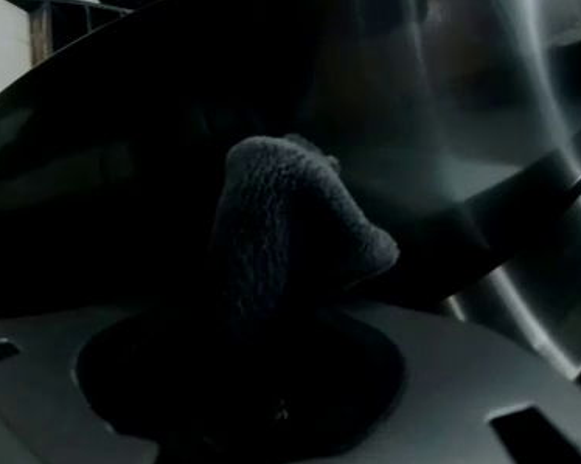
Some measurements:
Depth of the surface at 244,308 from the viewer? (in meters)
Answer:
Approximately 0.088 m.
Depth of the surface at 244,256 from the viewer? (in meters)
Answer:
Approximately 0.085 m.
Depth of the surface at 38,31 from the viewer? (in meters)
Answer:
Approximately 0.506 m.
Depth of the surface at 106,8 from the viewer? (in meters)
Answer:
Approximately 0.784 m.
